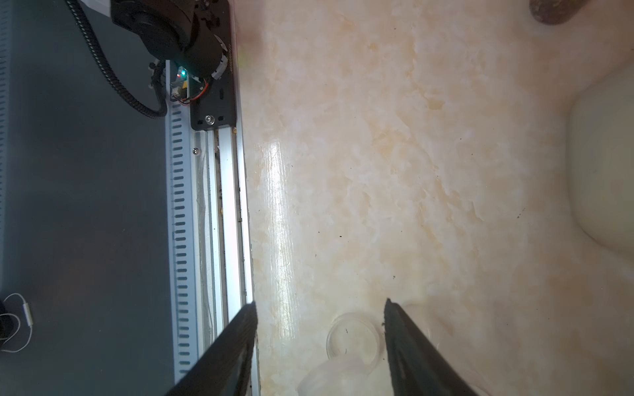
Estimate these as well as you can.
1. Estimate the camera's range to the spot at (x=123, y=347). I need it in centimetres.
Around 33.6 cm.
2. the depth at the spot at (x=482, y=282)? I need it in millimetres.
Looks like 265 mm.
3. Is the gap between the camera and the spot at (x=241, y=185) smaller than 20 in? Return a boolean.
true
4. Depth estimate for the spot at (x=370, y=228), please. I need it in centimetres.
Its depth is about 29.0 cm.
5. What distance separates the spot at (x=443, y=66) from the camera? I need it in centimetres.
29.0 cm, roughly.
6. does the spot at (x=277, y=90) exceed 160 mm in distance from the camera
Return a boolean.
true
